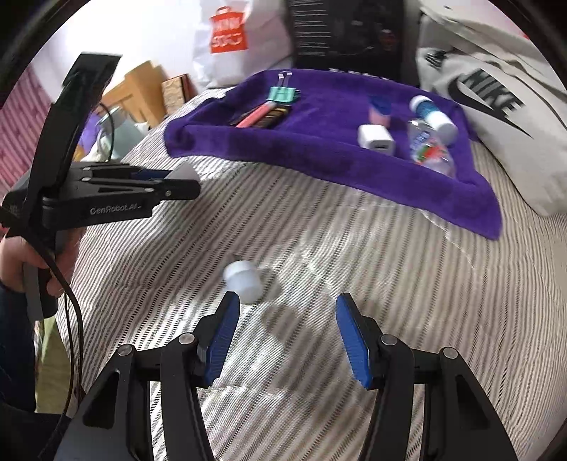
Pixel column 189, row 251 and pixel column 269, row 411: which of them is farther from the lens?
Pixel column 189, row 251
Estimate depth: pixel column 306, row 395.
Approx. 4.3 in
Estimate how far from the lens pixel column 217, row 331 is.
Approx. 3.2 in
